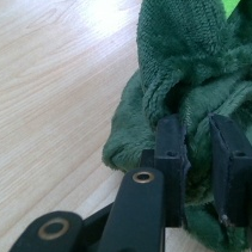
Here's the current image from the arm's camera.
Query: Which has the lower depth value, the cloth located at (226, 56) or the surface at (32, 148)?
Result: The nearer one is the cloth located at (226, 56).
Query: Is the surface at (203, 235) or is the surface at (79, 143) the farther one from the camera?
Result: That would be the surface at (79, 143).
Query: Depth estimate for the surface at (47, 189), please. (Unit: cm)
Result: 17.9 cm from the camera.
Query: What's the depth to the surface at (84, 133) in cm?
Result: Around 19.7 cm.
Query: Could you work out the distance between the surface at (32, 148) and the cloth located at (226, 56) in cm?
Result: Around 15.0 cm, point to point.
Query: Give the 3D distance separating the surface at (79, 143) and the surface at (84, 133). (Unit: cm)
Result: The distance is about 0.9 cm.
